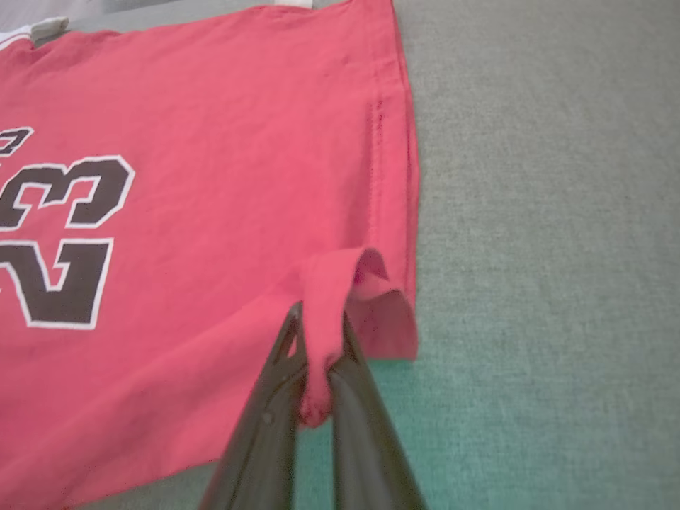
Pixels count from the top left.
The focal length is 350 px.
**Quick one: depth of the spot at pixel (605,462)? Use inches.**
The depth is 4.9 inches.

**Depth of the spot at pixel (173,215) from the viewer? Use inches.**
Around 6.4 inches.

**Depth estimate for the spot at pixel (633,423), please. Use inches.**
Maybe 5.1 inches.

